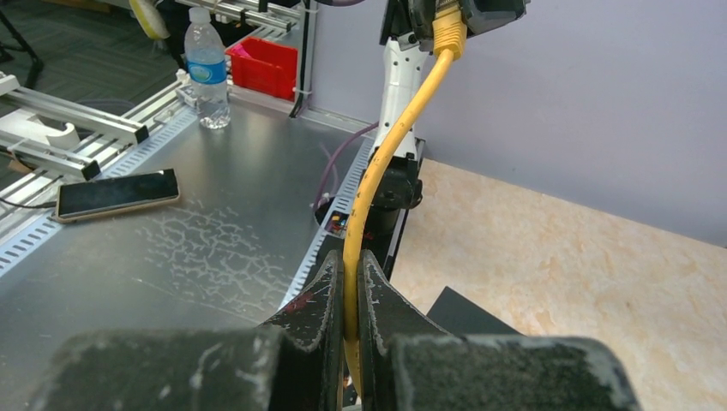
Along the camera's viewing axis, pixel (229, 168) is 678 millimeters out.
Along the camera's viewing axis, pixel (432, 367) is 32 millimeters out.
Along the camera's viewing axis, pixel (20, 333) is 420 millimeters out.
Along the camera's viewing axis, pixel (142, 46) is 2585 millimeters out.
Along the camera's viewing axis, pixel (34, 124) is 661 millimeters out.
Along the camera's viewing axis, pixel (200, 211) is 592 millimeters out.
